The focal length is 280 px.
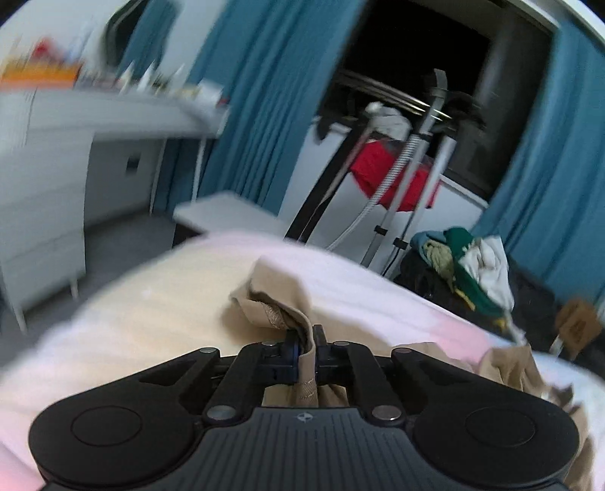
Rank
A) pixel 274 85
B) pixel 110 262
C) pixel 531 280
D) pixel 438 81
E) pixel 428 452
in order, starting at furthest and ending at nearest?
pixel 274 85 → pixel 110 262 → pixel 531 280 → pixel 438 81 → pixel 428 452

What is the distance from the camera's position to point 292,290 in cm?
19.8

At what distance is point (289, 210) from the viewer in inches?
65.09

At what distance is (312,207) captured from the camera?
0.77 meters

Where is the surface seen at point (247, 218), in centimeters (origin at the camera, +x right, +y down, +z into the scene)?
(-23.8, -16.8, 109.3)

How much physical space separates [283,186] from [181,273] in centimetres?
135.1

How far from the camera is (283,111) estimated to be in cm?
138.9

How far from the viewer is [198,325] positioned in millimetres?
201

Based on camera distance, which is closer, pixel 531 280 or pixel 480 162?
pixel 531 280

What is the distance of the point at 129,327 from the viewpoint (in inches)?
7.00

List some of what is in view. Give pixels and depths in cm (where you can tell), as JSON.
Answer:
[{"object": "sheet", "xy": [159, 302], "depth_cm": 21.1}, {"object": "shirt", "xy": [272, 302]}]

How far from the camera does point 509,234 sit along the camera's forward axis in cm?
127.0

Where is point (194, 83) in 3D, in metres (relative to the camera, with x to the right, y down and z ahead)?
(-0.711, -1.117, 1.407)

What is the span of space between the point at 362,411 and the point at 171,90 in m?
1.55

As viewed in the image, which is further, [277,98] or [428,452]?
[277,98]

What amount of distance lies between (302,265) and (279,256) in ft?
0.09

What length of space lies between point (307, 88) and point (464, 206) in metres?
1.07

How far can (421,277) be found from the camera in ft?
3.66
